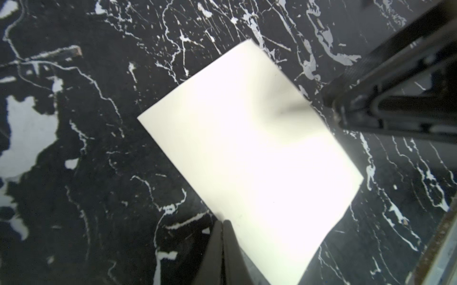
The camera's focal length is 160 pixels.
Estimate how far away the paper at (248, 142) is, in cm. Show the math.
True size ≈ 14.4 cm
Edges: (194, 75), (324, 236)
Size in pixels = sqrt((324 - 194)^2 + (236 - 75)^2) = 207 px
Depth = focal length * true size / size in pixels = 160 * 14.4 / 207 = 11.1 cm
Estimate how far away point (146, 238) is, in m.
0.088
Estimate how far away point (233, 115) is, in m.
0.115
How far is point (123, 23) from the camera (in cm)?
10.9
